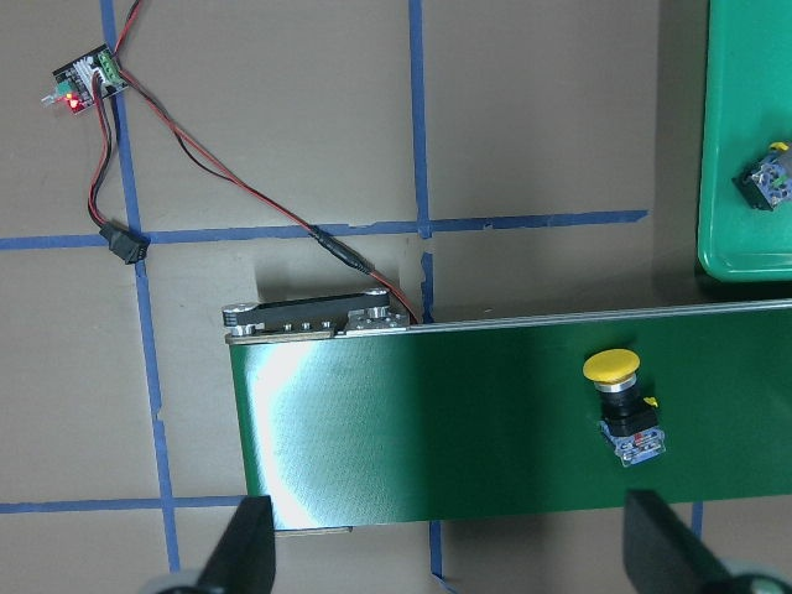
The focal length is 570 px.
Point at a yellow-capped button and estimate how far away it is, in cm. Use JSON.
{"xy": [611, 365], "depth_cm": 41.4}
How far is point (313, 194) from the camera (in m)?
0.471
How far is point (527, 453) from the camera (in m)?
0.430
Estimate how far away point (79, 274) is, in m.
0.483
